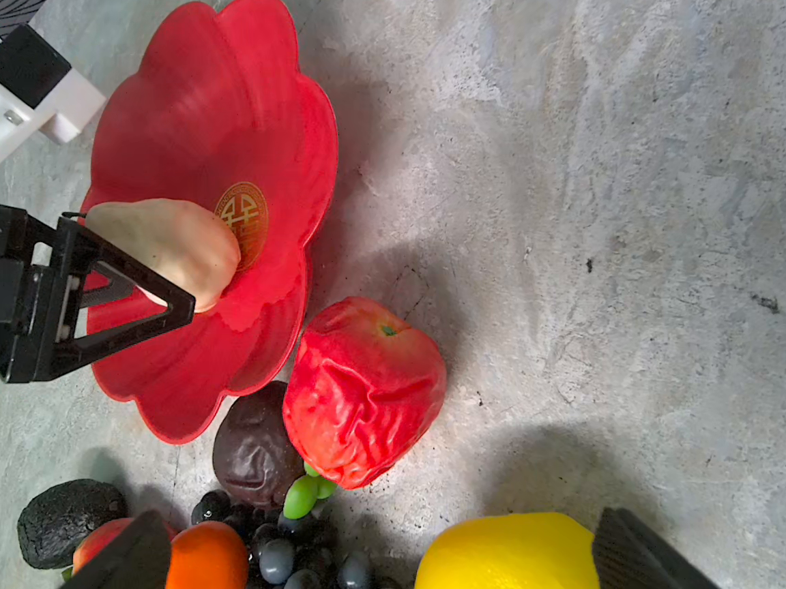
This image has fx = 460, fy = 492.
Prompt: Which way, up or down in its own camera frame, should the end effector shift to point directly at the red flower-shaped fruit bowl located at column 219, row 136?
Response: Up.

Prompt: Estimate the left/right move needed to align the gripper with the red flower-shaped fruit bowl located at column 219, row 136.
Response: Left by 117 millimetres.

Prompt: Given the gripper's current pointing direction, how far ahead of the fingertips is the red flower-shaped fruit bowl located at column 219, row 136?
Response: About 289 millimetres.

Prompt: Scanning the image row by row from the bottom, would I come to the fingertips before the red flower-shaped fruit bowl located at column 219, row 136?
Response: Yes.

